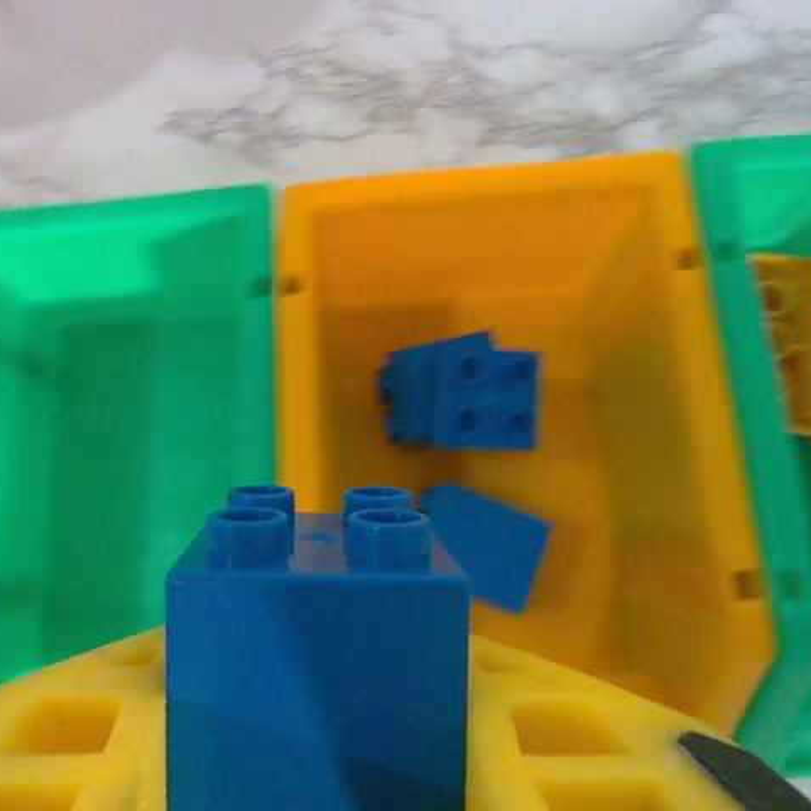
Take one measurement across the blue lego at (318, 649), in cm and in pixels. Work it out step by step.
Physical size ≈ 3.0 cm
Edges: (166, 649), (468, 649)
Size in pixels = 468 - 166 = 302 px
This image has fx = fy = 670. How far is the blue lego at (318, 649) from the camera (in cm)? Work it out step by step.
Distance = focal length × physical size / size in pixels = 670 × 3.0 / 302 = 6.7 cm
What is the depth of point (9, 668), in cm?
24.0
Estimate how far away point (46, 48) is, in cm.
32.5
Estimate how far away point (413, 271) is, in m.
0.244
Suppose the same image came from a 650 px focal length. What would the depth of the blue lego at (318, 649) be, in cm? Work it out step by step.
Distance = focal length × physical size / size in pixels = 650 × 3.0 / 302 = 6.5 cm
